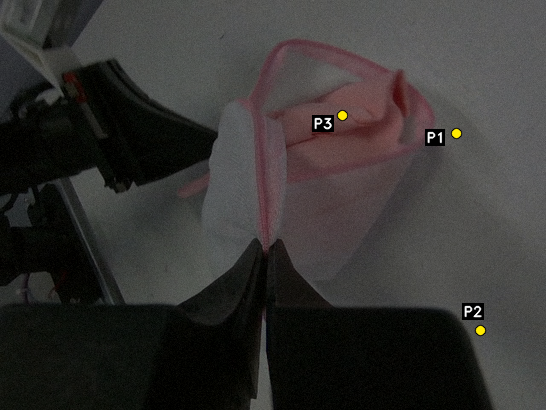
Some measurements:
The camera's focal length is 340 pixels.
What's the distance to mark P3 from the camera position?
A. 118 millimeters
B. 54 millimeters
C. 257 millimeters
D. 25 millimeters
C
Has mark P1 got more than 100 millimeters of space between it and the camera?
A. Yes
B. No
A
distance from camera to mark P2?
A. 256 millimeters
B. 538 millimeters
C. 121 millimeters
A
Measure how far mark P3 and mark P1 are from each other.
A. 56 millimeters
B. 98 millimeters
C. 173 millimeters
B
